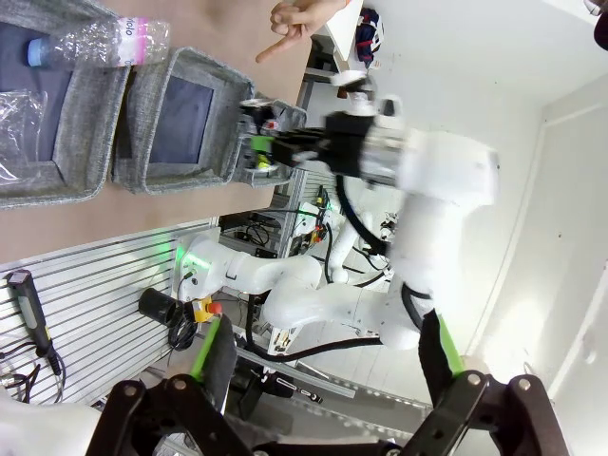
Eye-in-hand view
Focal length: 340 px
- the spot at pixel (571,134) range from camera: 2.210m
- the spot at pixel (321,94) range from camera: 3.713m
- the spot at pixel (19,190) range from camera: 0.294m
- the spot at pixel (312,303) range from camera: 0.861m
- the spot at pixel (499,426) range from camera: 0.088m
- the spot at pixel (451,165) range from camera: 0.385m
